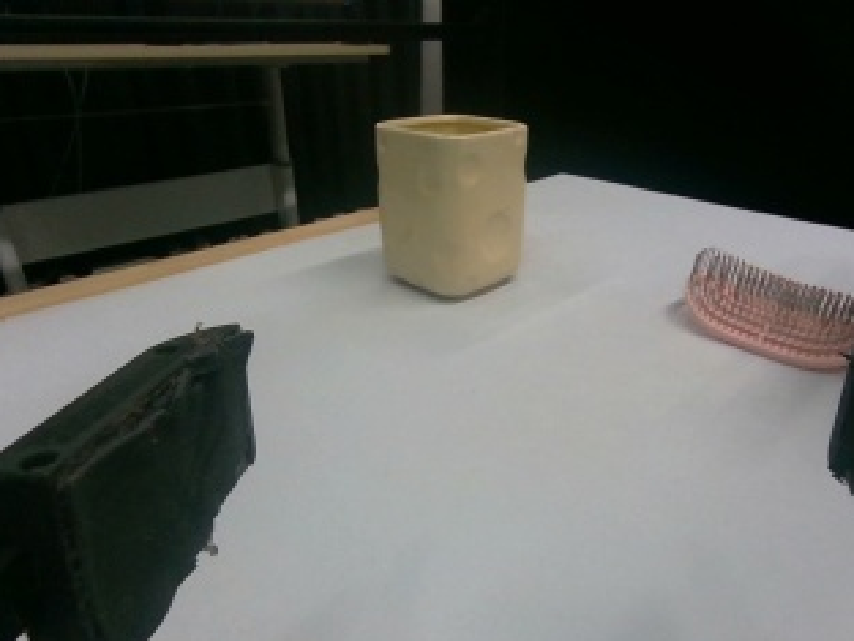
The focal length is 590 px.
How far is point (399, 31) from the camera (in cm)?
132.4
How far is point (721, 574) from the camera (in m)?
0.21
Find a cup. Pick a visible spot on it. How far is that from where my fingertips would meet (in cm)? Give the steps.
Where the fingertips would meet: pixel (535, 367), depth ~ 11.4 cm
Cup: pixel (451, 156), depth ~ 35.7 cm
Forward = object depth - fingertip depth = 35.7 - 11.4 = 24.3 cm
Right of the fingertips ~ -3.0 cm
Down from the fingertips ~ -11.1 cm
Distance = sqrt(forward**2 + right**2 + down**2) = sqrt(24.3**2 + (-3.0)**2 + (-11.1)**2) = 26.9 cm
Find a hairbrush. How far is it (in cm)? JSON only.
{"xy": [798, 320], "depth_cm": 35.8}
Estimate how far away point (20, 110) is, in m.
1.56
